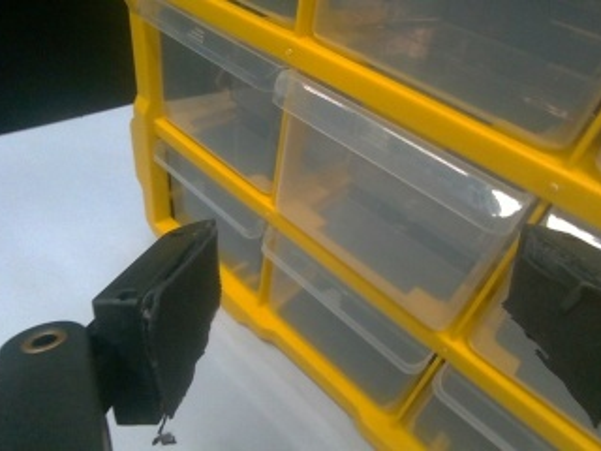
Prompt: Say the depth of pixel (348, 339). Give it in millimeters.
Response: ~247 mm

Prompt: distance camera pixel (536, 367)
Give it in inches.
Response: ~6.5 in

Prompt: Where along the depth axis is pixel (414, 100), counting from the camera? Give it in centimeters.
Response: ~15.1 cm

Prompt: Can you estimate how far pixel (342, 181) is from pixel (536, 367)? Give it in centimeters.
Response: ~11.7 cm

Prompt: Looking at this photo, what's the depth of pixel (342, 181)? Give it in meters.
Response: ~0.197 m

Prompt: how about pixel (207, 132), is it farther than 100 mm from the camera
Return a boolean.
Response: true

